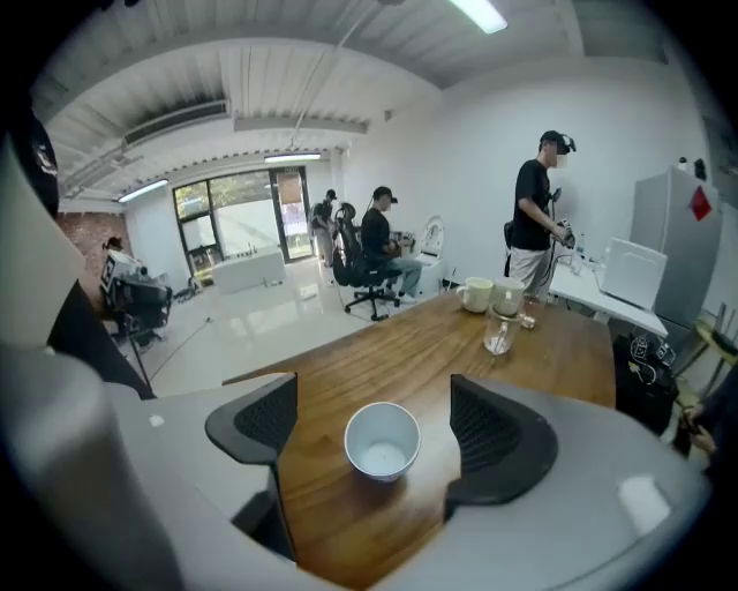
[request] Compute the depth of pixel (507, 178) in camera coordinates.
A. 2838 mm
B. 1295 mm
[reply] B
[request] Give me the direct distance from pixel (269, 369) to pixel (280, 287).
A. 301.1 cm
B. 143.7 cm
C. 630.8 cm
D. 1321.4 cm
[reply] A
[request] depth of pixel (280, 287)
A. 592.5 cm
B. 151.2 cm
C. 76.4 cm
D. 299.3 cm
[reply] D
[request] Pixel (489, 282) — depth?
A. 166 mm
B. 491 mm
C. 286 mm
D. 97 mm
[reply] B
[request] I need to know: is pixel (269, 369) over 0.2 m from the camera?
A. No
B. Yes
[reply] B
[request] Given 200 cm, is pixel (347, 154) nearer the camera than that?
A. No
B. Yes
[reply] A
